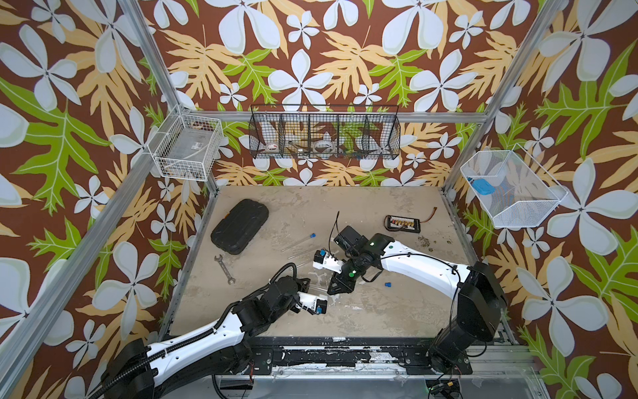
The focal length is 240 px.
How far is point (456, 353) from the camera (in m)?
0.598
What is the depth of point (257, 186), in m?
1.265
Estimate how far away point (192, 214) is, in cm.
107.9
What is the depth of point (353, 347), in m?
0.786
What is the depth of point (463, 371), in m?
0.737
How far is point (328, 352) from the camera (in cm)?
78.2
